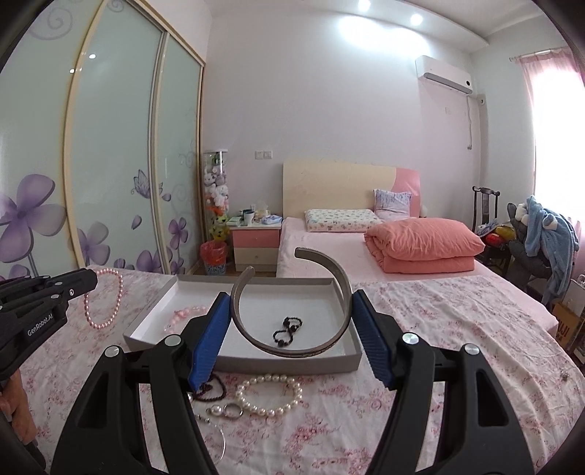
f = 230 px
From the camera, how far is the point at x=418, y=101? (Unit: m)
1.929
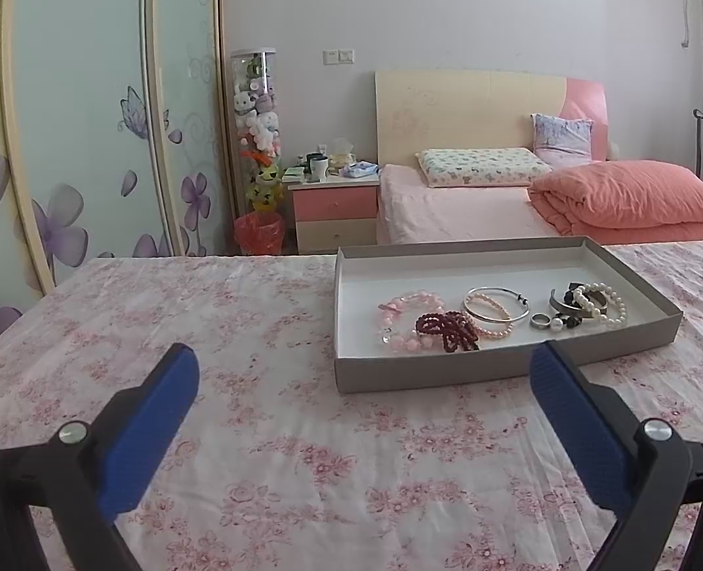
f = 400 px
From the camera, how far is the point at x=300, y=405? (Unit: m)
0.291
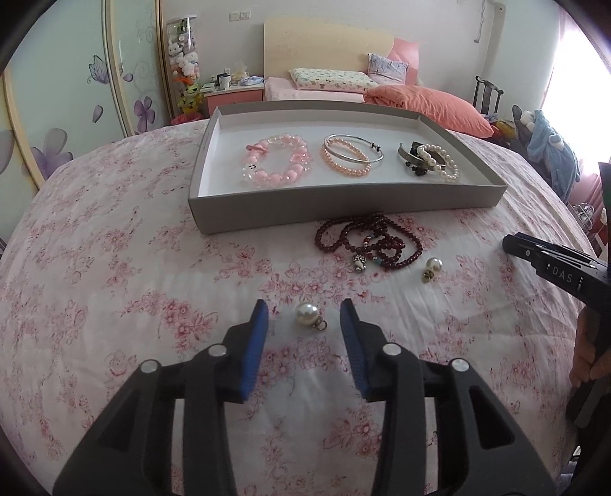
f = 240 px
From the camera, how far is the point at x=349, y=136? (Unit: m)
0.266
